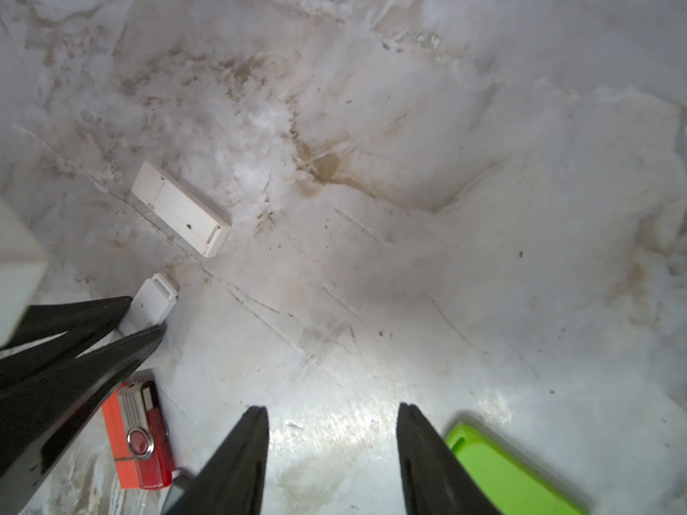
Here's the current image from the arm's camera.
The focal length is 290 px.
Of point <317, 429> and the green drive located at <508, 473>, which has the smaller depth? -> The green drive located at <508, 473>.
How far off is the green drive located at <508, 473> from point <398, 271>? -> About 8 centimeters.
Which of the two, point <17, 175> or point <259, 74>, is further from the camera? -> Point <17, 175>.
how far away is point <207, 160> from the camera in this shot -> About 15 centimeters.
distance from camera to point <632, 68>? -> About 11 centimeters.
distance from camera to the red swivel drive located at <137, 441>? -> About 15 centimeters.
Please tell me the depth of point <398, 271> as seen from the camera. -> About 13 centimeters.
